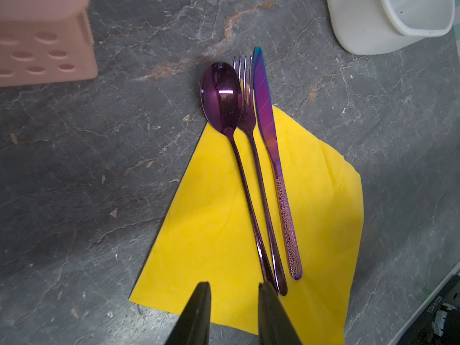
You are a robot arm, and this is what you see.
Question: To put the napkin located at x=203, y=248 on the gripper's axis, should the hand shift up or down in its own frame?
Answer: Down.

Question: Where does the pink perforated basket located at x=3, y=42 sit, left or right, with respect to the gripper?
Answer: Left.

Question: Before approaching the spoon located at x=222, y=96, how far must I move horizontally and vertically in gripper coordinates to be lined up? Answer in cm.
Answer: 1 centimeter to the left, 7 centimeters up.

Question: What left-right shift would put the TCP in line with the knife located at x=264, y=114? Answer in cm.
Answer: 3 centimeters to the right.

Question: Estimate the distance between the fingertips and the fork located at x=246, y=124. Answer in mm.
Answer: 143 millimeters.

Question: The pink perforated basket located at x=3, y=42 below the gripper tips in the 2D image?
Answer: No.

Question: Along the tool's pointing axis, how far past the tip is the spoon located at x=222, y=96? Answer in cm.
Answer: 12 centimeters.

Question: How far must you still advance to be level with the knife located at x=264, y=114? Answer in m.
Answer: 0.15 meters.

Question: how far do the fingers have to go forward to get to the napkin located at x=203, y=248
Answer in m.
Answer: 0.07 meters.

